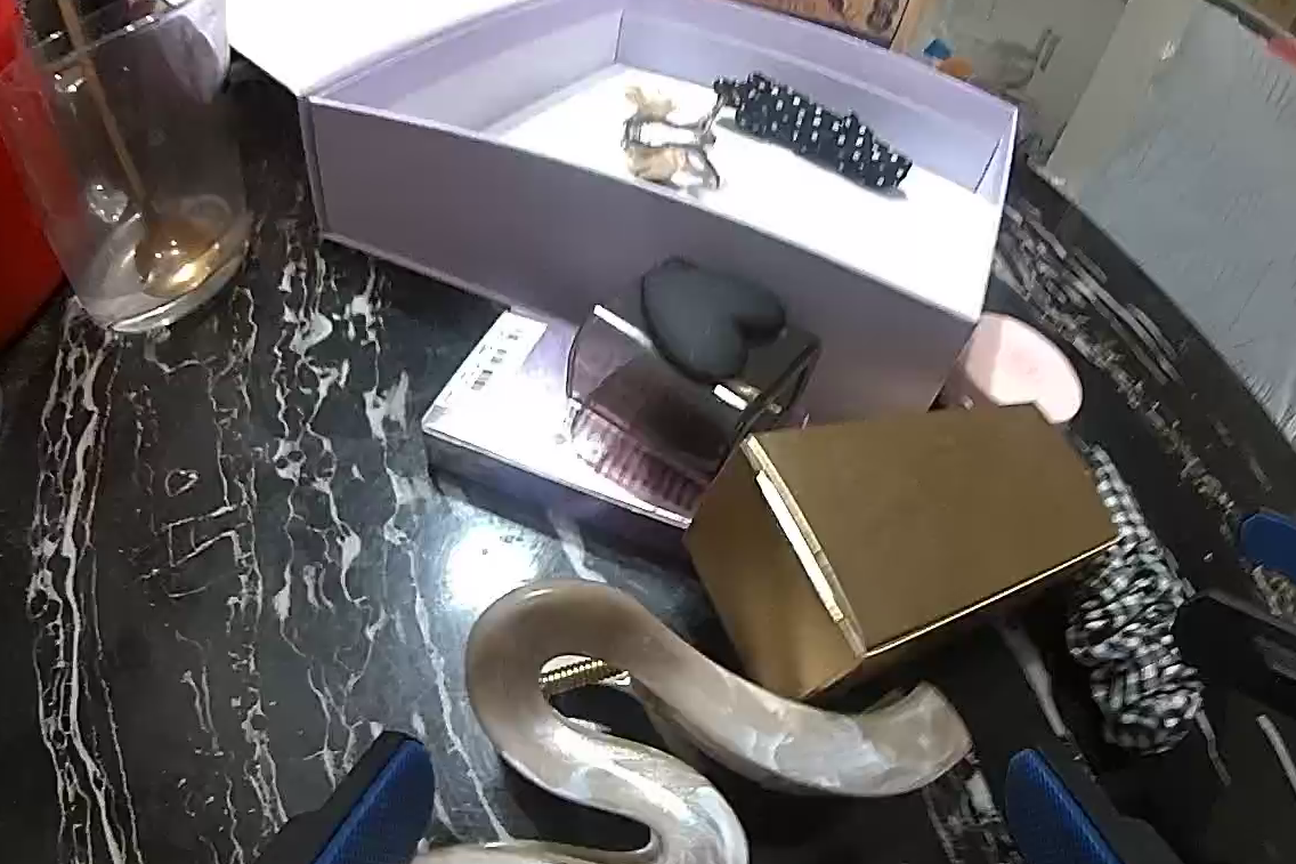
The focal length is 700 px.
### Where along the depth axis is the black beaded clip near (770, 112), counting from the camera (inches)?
about 11 in

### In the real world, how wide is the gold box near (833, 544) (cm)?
about 4 cm

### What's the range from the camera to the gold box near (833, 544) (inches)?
about 5 in

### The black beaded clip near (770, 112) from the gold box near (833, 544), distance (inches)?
about 10 in

